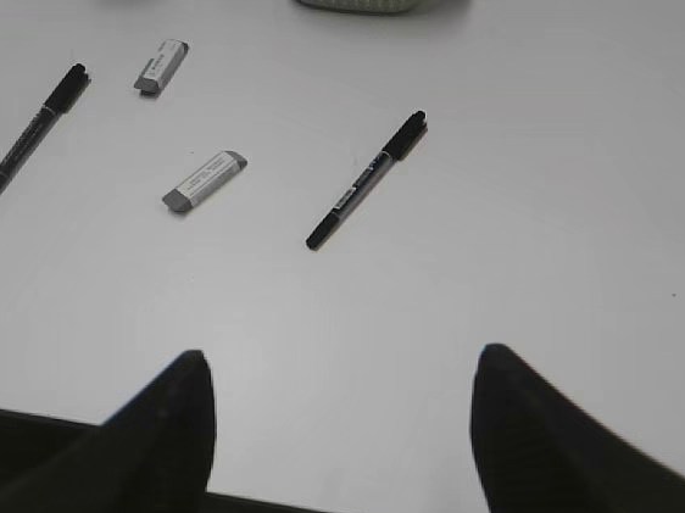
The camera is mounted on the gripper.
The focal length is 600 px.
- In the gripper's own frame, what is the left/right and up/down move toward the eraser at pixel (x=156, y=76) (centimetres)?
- left: 13.7 cm and up: 1.9 cm
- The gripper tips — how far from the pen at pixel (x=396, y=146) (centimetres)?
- 32.3 cm
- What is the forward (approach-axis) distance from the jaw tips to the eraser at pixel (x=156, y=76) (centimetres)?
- 38.0 cm
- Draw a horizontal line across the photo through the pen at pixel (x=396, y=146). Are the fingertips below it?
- yes
